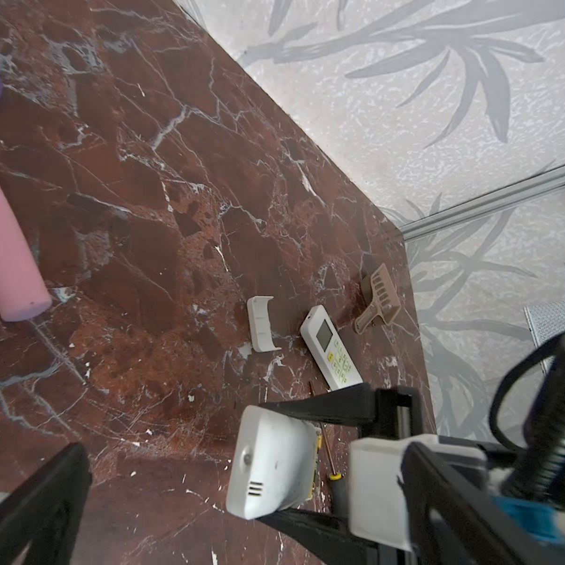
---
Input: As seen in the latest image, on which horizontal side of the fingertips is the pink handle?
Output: left
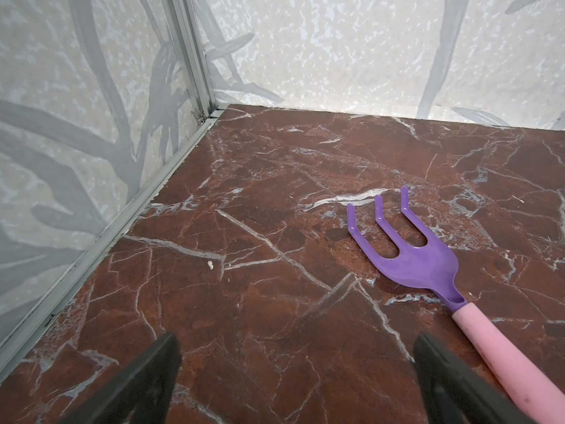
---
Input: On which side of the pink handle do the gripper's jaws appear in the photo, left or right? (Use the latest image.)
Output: left
